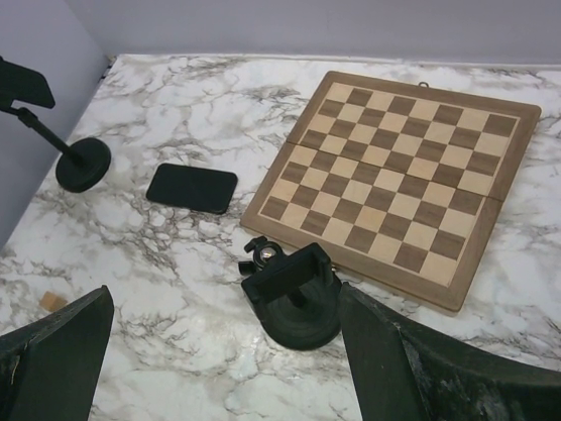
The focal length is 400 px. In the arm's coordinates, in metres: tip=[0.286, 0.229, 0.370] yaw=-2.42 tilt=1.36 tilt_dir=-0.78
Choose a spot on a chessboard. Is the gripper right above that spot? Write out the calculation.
Chessboard: pixel (391, 174)
Where the gripper would land: (332, 398)
Error right in the image ≈ 0.110 m
Error up in the image ≈ 0.261 m
Image right, in the arm's axes = (cos(yaw), sin(yaw)) = (cos(-2.42), sin(-2.42)) = (-0.751, -0.661)
Image up, in the arm's axes = (-sin(yaw), cos(yaw)) = (0.661, -0.751)
Move = error right · image right + error up · image up = 0.110 · (-0.751, -0.661) + 0.261 · (0.661, -0.751) = (0.090, -0.269) m
New position = tip + move = (0.286, 0.229) + (0.090, -0.269) = (0.376, -0.040) m
Length of the move = √(0.090² + (-0.269)²) = 0.284 m
Lined up (within 0.02 m)? 0.284 ≥ 0.02, so no
